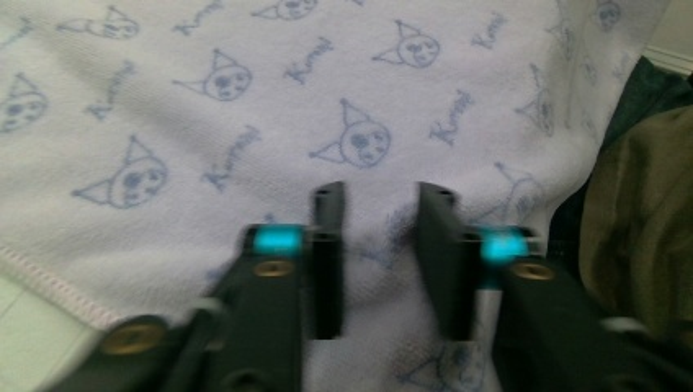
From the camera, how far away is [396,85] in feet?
0.49

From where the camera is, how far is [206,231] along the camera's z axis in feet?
0.34

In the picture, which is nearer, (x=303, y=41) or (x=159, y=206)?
(x=159, y=206)

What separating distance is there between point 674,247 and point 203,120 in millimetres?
229

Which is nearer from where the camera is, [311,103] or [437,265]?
[437,265]

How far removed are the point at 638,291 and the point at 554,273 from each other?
0.16 m

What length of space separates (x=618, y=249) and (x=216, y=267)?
0.733ft

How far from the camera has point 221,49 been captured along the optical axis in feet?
0.50

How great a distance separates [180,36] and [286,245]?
0.12 m

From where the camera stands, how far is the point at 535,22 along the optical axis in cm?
17.2

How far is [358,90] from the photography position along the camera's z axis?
146mm

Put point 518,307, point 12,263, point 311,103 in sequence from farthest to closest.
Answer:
point 311,103 → point 12,263 → point 518,307

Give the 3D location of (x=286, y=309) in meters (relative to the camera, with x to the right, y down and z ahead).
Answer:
(-0.010, 0.019, 0.060)

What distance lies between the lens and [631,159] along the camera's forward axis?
232mm

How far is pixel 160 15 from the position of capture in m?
0.16

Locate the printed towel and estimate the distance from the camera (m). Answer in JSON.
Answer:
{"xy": [247, 106], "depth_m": 0.133}

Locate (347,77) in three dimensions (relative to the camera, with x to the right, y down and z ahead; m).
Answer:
(0.000, -0.050, 0.150)

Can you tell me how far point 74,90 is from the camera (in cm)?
12.8
